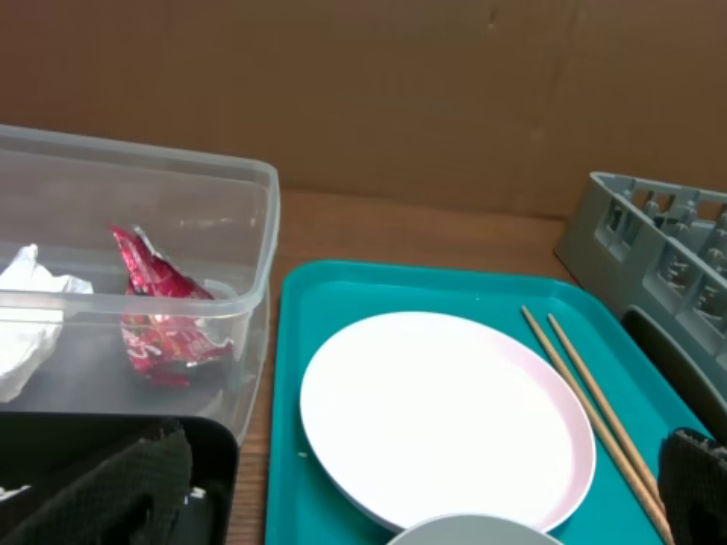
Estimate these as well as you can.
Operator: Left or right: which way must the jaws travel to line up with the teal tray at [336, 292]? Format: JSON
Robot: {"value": "left"}
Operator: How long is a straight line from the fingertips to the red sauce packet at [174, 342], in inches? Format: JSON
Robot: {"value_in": 6.8}
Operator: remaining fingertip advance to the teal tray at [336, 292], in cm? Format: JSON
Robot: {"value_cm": 30.1}
